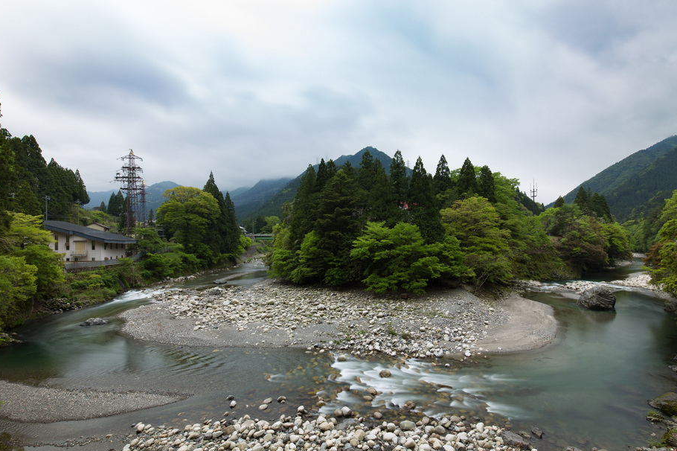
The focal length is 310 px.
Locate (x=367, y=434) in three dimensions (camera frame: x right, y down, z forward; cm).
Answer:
(72, 508, 740)

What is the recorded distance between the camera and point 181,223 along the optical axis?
43.8 metres

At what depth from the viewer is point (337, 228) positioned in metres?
25.6

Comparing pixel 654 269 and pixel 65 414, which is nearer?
pixel 65 414

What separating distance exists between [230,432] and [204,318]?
11.8 m

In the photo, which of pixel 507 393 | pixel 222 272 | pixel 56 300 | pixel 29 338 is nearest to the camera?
pixel 507 393

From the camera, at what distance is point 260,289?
2813 cm

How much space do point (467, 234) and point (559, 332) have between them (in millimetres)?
10146

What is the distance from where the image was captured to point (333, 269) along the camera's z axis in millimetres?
24864

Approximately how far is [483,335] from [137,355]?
1613 centimetres

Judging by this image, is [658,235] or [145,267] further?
[145,267]

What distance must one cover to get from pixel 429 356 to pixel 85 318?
20838 millimetres

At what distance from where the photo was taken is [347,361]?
12.5 m

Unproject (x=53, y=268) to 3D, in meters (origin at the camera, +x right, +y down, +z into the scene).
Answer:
(-18.12, 2.75, 20.29)

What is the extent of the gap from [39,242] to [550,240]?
5131cm

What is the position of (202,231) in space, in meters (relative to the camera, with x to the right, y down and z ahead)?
(-19.53, 0.86, 45.45)

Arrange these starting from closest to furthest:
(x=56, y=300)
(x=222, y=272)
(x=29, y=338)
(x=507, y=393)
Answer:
(x=507, y=393) < (x=29, y=338) < (x=56, y=300) < (x=222, y=272)

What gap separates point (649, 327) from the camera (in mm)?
16913

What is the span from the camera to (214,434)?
762 cm

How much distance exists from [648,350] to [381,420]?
46.2ft

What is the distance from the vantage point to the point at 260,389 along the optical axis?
10180 millimetres

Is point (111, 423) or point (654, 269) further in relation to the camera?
point (654, 269)

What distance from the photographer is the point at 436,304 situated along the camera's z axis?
1971cm
